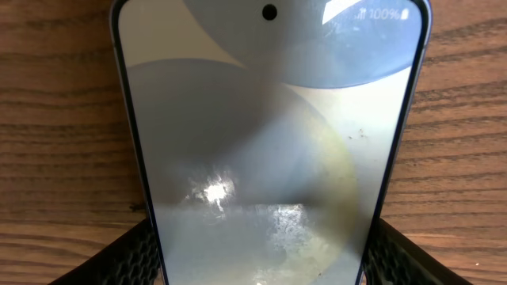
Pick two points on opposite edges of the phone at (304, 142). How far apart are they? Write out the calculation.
Actual size ≈ 7.4 cm
Edges: (134, 142), (398, 142)
Size in pixels = 398 - 134 = 264 px
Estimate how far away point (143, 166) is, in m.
0.076
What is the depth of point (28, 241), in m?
0.101
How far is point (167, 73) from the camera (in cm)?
6.4
